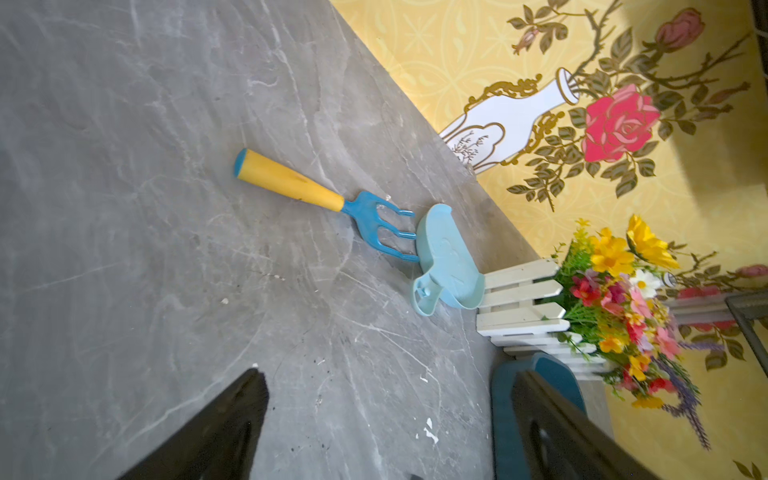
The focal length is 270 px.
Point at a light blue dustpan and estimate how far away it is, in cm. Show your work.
Position in the image: (441, 235)
Endpoints: (447, 205), (447, 304)
Size in the image = 304 - 205 = 99 px
Real size ≈ 15.0 cm
Depth = focal length * real size / size in the image = 270 * 15.0 / 99 = 40.9 cm
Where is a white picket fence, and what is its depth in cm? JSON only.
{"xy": [521, 324], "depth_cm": 34.7}
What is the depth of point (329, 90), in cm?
35.0
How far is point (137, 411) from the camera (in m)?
0.154
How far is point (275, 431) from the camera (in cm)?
19.4
